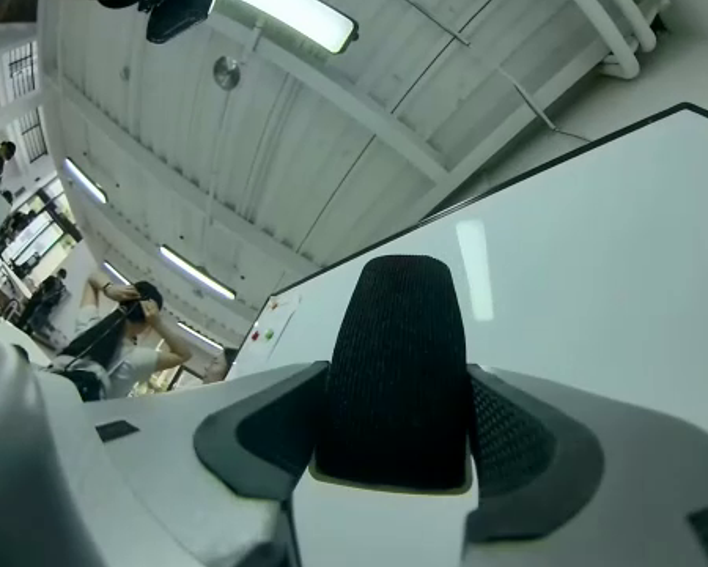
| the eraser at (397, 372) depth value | 102 millimeters |
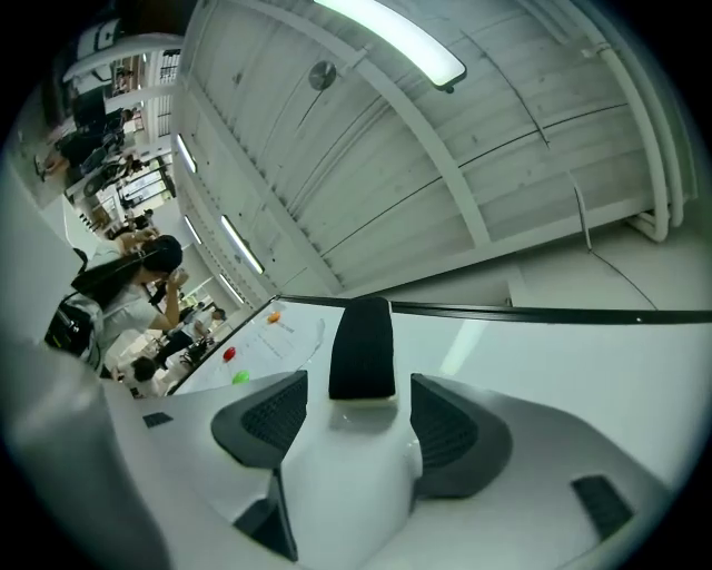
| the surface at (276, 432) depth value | 60 millimeters |
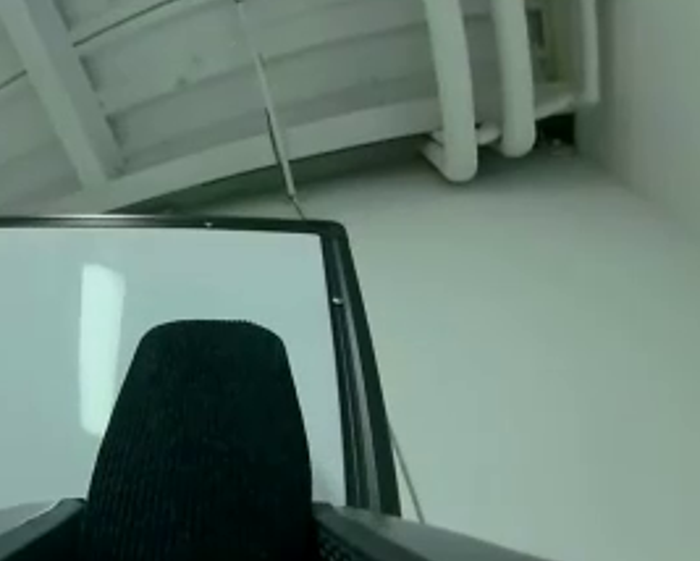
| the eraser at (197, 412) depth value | 105 millimeters |
